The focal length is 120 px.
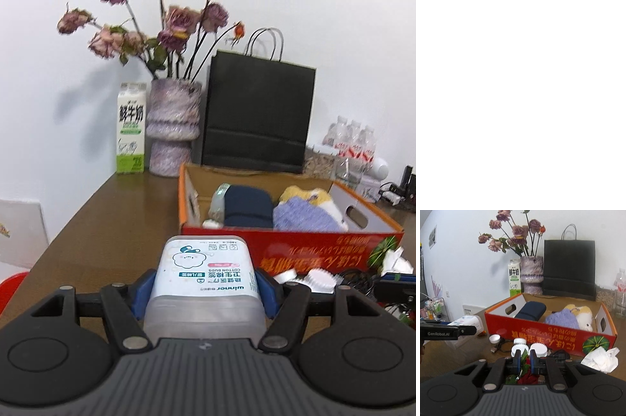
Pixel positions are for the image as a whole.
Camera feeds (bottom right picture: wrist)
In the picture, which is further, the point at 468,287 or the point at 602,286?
the point at 468,287

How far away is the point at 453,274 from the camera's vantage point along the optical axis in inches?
45.27

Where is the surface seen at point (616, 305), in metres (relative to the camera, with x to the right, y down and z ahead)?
(0.421, -0.046, 0.408)

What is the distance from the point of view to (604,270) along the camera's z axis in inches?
18.94

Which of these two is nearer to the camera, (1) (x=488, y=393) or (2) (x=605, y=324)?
(1) (x=488, y=393)

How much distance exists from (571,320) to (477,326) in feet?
0.761

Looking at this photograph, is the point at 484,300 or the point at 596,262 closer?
the point at 596,262

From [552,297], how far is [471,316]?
12.04 inches

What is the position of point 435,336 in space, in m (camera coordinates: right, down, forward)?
(-0.123, 0.029, 0.130)

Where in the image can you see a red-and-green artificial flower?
(525, 374)

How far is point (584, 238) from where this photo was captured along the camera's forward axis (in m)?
0.472

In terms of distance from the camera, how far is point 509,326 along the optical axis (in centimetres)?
28.4

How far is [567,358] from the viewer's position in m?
0.199

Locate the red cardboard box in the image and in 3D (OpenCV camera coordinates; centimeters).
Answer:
(549, 337), at (5.6, 5.1, 24.4)

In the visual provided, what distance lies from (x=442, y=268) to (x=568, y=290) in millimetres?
1593

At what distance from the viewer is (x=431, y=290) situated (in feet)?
5.590

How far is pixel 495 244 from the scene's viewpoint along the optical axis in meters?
0.507

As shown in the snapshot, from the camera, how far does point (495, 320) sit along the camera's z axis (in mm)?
299

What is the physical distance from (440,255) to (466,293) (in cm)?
84.9
